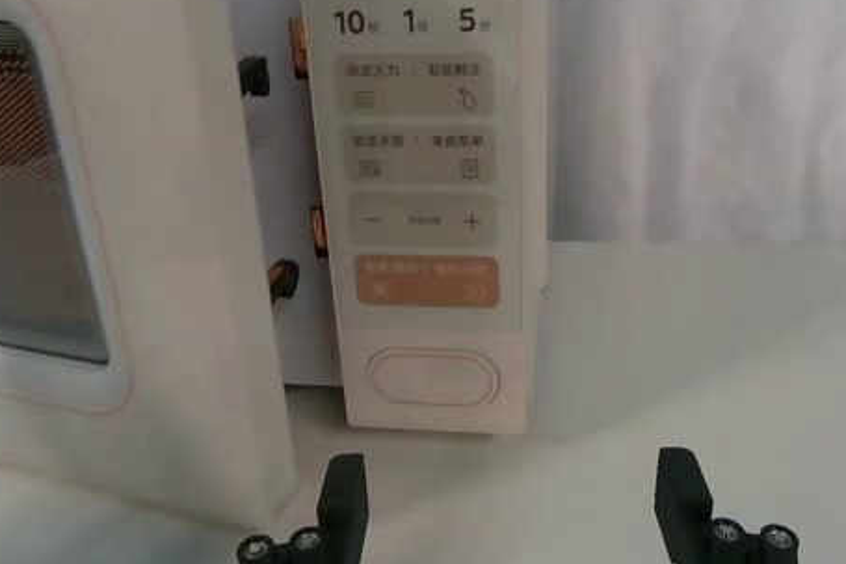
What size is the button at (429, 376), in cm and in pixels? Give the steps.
Physical span ≈ 5.6 cm
Opposite edges: (368, 375), (498, 379)
Apparent span = √((498 − 368)² + (379 − 375)²) = 130 px
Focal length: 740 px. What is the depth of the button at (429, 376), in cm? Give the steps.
Distance from the camera = focal length × physical span ÷ apparent span = 740 × 5.6 ÷ 130 = 31.9 cm
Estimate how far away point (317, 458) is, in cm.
33.0
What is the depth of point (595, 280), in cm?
48.6
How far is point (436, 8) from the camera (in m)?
0.256
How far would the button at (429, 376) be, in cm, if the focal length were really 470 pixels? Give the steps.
Distance from the camera = focal length × physical span ÷ apparent span = 470 × 5.6 ÷ 130 = 20.2 cm
